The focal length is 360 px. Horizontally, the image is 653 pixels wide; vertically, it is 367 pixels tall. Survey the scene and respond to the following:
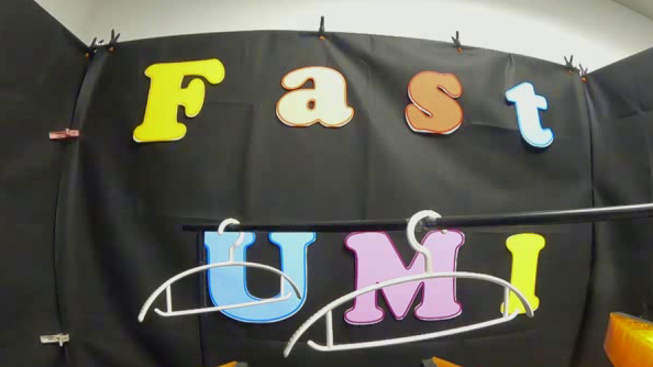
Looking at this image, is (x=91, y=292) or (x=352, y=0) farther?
(x=352, y=0)

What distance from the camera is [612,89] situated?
1.033m

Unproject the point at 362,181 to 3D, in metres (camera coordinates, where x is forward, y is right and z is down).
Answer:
(1.036, 0.106, -0.006)

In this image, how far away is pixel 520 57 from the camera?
116.7 centimetres

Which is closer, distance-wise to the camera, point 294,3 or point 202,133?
point 202,133

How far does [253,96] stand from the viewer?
3.516 ft

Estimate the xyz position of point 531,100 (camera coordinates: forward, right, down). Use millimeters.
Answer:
(1116, 757, -362)

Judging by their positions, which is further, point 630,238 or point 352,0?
point 352,0

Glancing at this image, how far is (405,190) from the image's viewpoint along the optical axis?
1036mm

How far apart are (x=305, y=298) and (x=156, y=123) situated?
76.2 centimetres

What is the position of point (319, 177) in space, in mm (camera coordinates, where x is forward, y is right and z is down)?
(1030, -21, -21)

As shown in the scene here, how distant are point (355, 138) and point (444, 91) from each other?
37.4 cm

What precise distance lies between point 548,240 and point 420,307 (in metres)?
0.517

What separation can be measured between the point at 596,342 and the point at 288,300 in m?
1.113

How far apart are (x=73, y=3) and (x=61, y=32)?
2.740 feet

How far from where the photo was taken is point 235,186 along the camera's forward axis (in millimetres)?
1006

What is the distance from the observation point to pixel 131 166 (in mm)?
980

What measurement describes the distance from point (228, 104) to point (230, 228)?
565 millimetres

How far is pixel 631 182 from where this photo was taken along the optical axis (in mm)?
901

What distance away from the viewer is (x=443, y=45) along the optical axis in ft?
3.831

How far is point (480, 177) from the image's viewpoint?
1.062m
